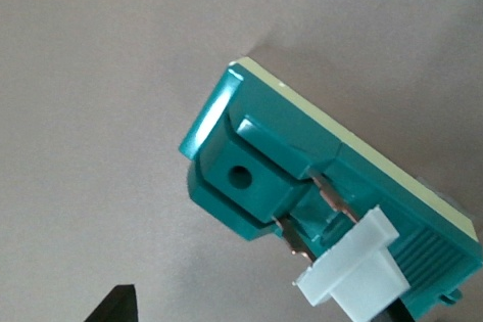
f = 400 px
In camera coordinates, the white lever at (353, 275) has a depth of 12.9 cm.
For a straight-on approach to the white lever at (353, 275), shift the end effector 3.5 cm to the right and 2.1 cm up.
